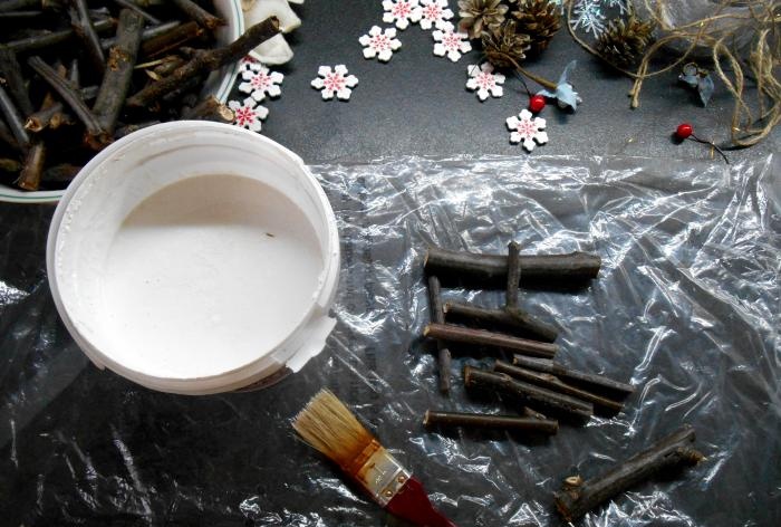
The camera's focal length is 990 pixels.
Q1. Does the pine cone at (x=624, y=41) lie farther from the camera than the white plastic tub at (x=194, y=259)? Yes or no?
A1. Yes.

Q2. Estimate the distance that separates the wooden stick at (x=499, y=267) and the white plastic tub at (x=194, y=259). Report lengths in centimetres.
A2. Approx. 12.9 cm.

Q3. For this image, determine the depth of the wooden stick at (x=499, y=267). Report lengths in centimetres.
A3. Approx. 42.7 cm.

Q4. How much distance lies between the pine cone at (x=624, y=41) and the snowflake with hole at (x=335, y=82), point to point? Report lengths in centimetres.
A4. Approx. 14.0 cm.

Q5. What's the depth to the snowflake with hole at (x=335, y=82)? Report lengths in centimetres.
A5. Approx. 47.9 cm.

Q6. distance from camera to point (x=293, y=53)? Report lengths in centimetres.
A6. Approx. 48.4 cm.

